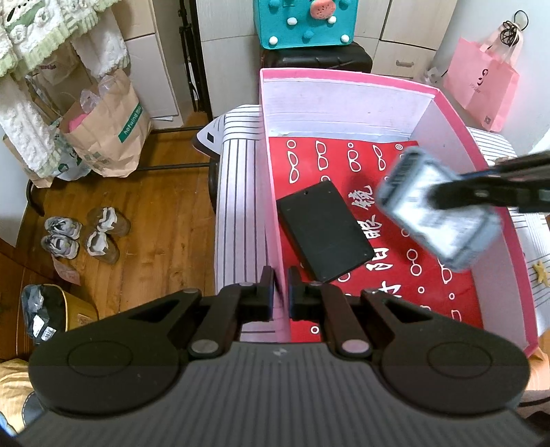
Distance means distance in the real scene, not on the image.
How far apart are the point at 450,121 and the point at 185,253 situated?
35.32 inches

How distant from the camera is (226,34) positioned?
718mm

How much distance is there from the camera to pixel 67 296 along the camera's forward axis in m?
0.601

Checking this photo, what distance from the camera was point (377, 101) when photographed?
25.2 cm

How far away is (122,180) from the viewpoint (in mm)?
1048

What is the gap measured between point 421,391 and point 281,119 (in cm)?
27.1

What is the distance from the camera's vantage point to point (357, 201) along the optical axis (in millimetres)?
260

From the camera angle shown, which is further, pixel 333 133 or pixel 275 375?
pixel 333 133

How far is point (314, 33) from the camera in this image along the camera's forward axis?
2.064ft

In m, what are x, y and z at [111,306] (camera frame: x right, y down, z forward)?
(-0.632, 0.358, 0.785)

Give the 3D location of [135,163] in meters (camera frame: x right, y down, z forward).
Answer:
(-0.536, -0.185, 0.860)

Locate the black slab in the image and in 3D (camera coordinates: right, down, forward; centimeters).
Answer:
(323, 237), at (4.2, 2.2, 23.2)

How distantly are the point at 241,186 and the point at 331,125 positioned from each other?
123 millimetres

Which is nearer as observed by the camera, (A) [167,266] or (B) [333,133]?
(B) [333,133]

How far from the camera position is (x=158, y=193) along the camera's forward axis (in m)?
1.022

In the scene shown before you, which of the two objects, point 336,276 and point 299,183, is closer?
point 336,276

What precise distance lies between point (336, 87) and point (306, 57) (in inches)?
21.61

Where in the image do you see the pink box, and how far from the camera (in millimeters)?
[347,74], 222 millimeters

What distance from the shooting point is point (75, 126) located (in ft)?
2.160
